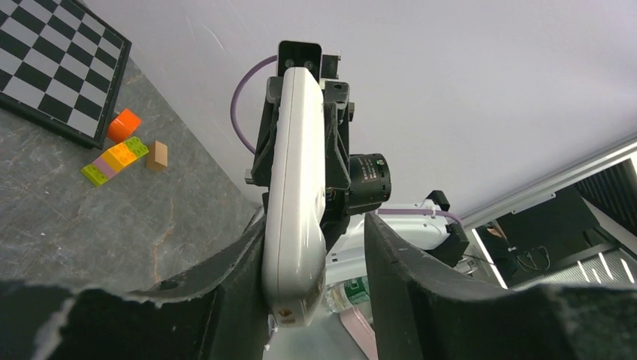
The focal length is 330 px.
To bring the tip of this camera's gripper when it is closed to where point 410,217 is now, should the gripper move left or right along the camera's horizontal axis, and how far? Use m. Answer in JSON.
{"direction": "right", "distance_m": 0.122}

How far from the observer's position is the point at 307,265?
0.113 m

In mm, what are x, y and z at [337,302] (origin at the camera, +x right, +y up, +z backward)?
(36, -313, -832)

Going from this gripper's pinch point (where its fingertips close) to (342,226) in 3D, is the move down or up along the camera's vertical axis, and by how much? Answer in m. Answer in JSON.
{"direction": "down", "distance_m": 0.034}

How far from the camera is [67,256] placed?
386 mm

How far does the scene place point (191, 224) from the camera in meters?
0.587

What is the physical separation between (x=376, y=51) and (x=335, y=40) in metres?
0.087

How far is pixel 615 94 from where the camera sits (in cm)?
65.5

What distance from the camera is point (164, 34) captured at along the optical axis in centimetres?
68.5

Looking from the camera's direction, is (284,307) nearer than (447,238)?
Yes

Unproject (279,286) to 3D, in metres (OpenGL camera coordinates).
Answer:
(-0.015, -0.035, -0.108)

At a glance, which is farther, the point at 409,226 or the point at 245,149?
the point at 245,149

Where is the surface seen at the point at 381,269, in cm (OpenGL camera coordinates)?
(1.9, -2.9, -10.5)

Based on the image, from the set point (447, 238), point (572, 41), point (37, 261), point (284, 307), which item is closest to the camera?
point (284, 307)

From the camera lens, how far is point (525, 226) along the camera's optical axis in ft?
2.875

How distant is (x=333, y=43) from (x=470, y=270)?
753 mm

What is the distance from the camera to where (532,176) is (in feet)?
2.418

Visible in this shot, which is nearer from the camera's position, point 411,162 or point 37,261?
point 37,261

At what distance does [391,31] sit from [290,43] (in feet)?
1.359

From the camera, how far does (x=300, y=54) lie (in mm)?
305

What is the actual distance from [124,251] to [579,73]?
875 millimetres

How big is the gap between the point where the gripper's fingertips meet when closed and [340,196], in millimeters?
190

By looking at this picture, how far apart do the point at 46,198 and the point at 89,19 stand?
1.265 ft

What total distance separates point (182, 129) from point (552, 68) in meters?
0.777

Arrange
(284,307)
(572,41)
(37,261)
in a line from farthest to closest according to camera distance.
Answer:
1. (572,41)
2. (37,261)
3. (284,307)

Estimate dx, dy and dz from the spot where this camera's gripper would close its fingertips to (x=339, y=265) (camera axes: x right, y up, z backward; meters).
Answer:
(0.027, -0.112, -0.353)

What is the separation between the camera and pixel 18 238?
1.164 ft
